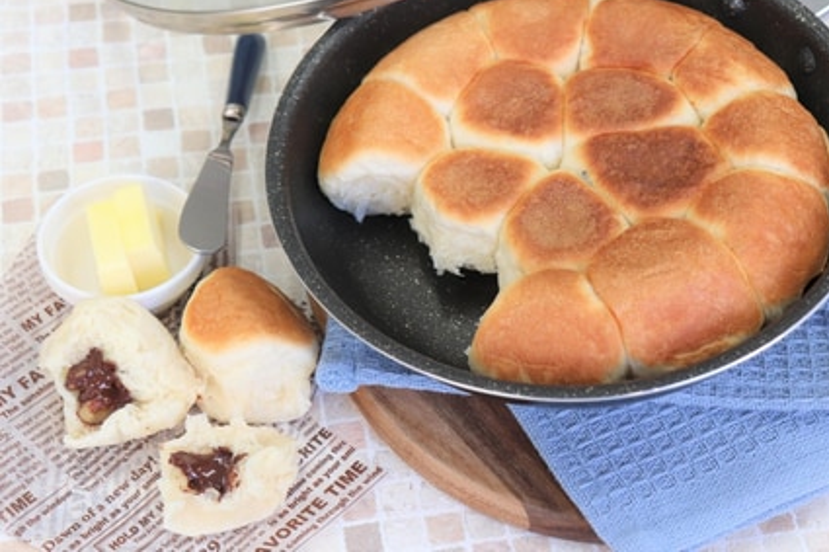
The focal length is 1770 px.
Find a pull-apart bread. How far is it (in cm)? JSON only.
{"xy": [599, 178], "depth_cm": 71.7}
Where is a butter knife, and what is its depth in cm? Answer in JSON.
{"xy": [221, 158], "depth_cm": 79.3}
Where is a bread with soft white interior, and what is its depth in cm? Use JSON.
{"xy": [118, 373], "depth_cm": 70.5}
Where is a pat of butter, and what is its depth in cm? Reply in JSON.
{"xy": [127, 242], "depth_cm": 74.3}
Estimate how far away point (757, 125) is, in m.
0.72
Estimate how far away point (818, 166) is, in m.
0.72
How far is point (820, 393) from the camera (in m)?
0.70
